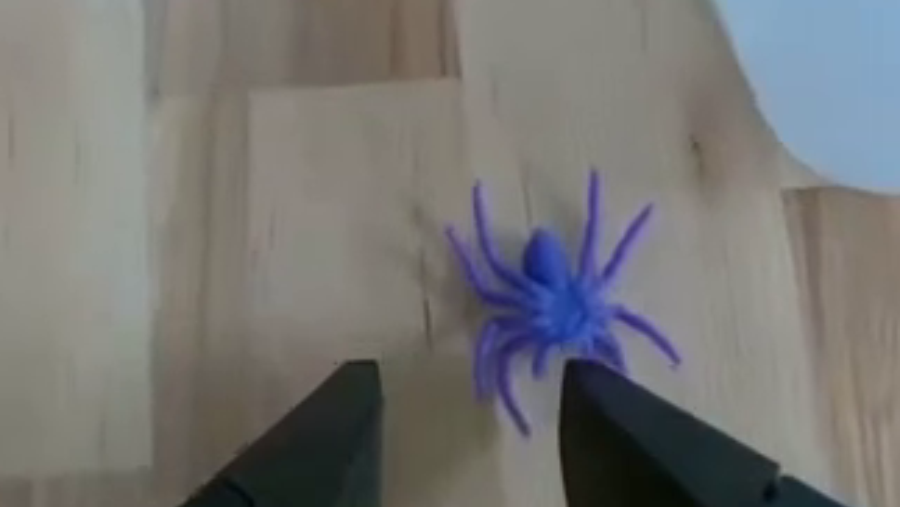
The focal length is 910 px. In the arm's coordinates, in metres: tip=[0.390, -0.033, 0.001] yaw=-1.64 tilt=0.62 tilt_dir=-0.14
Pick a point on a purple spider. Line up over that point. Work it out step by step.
Purple spider: pixel (550, 299)
Spot straight below the gripper: (477, 399)
Gap right in the image ~ 0.009 m
Gap up in the image ~ 0.014 m
Image right, in the arm's axes = (cos(yaw), sin(yaw)) = (cos(-1.64), sin(-1.64)) = (-0.069, -0.998)
Image up, in the arm's axes = (-sin(yaw), cos(yaw)) = (0.998, -0.069)
Move = gap right * image right + gap up * image up = 0.009 * (-0.069, -0.998) + 0.014 * (0.998, -0.069) = (0.013, -0.010) m
New position = tip + move = (0.390, -0.033) + (0.013, -0.010) = (0.403, -0.043) m
Length of the move = sqrt(0.013**2 + (-0.010)**2) = 0.016 m
Lined up before moving (within 0.02 m)? 0.016 < 0.02, so yes
